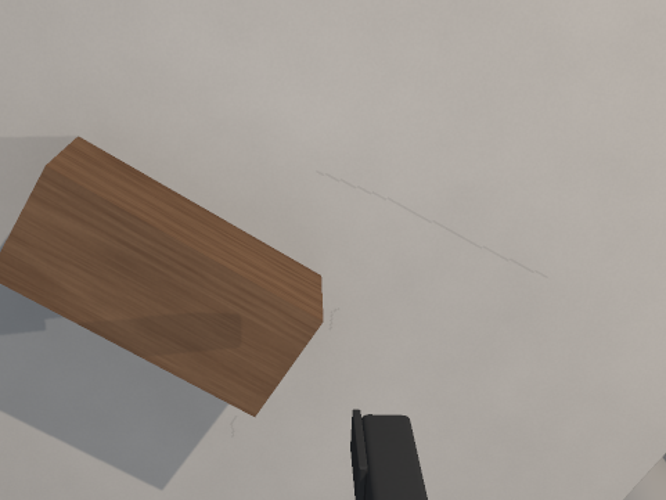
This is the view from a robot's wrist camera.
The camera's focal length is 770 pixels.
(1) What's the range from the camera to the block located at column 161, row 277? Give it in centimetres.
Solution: About 19.3 cm.
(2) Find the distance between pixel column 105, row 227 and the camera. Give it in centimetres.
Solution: Looks like 18.7 cm.
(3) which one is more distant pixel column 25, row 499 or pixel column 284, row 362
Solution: Pixel column 25, row 499 lies farther out.
